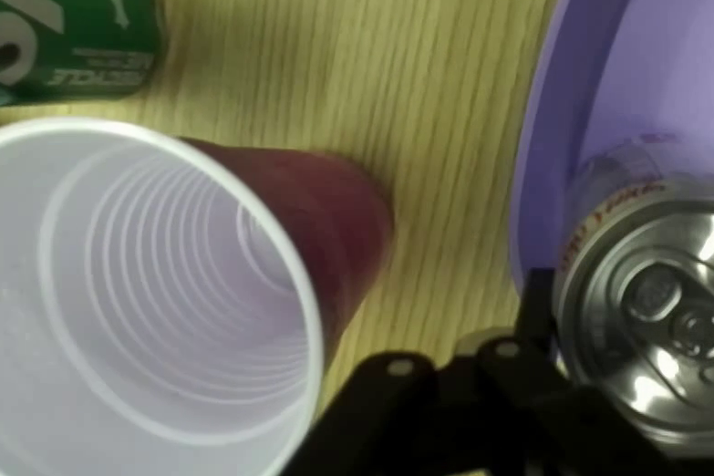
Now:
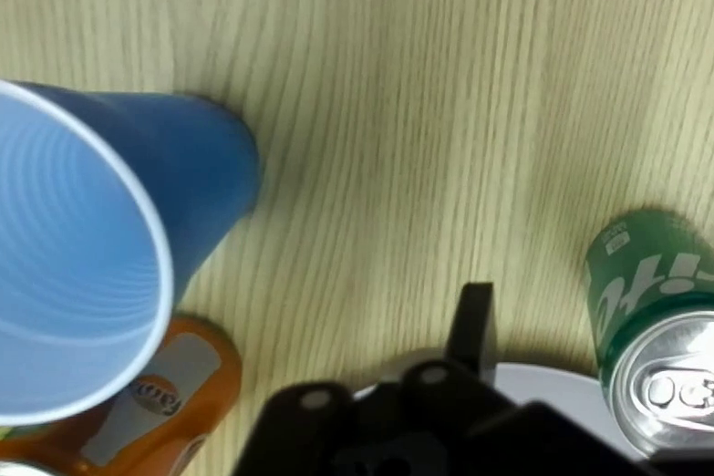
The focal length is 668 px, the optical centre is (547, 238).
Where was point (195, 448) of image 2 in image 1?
out of view
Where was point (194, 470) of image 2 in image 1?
out of view
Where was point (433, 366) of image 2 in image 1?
on the gripper
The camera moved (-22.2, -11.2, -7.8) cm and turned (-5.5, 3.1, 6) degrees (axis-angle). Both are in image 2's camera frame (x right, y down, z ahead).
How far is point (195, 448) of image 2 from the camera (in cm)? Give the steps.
Match in image 1: out of view, so can't triangulate
Depth: about 26.6 cm
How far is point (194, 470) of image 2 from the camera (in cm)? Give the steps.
Match in image 1: out of view, so can't triangulate
Depth: about 32.5 cm
